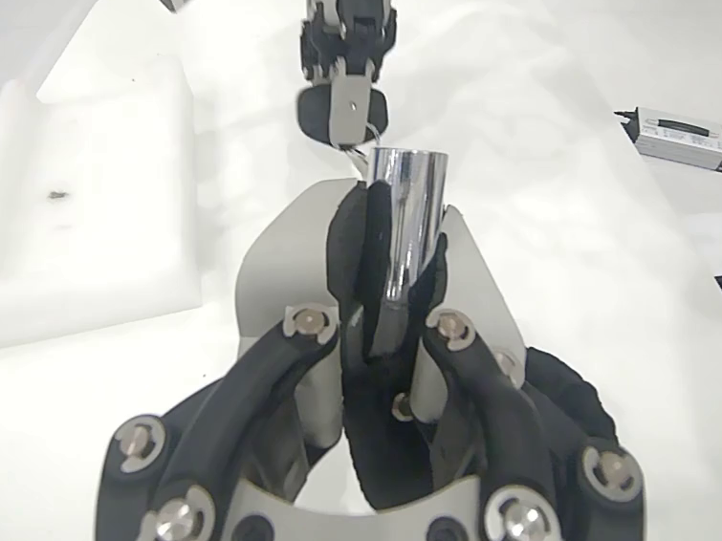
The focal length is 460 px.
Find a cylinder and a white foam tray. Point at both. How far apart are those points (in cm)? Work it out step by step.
Cylinder: at (405, 183), depth ≈ 10.7 cm
White foam tray: at (74, 221), depth ≈ 35.2 cm
Gap across the image ≈ 23.3 cm
Depth gap = 35.2 − 10.7 = 24.5 cm
Distance = √(gap across the image² + depth gap²) = √(23.3² + 24.5²) = 33.8 cm
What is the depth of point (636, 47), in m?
1.738
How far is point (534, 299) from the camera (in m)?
0.326
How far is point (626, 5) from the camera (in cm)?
194.6
